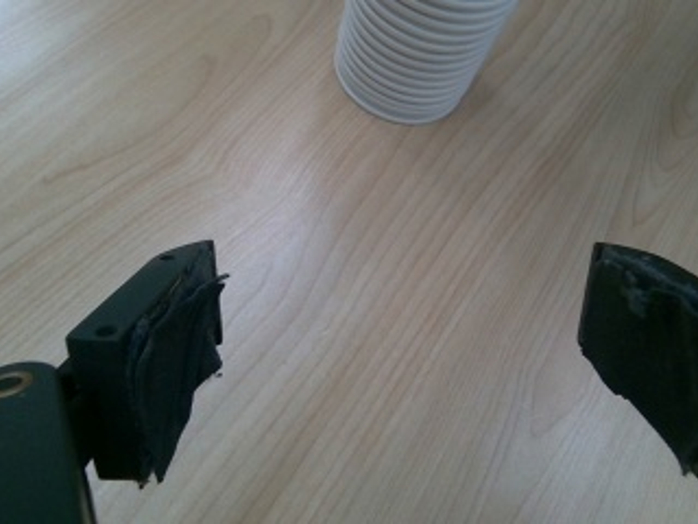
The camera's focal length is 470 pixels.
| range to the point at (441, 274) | 21.1 cm |
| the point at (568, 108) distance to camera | 26.6 cm |
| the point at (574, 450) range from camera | 19.1 cm |
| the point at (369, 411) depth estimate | 18.3 cm |
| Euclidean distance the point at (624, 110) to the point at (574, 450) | 19.8 cm |
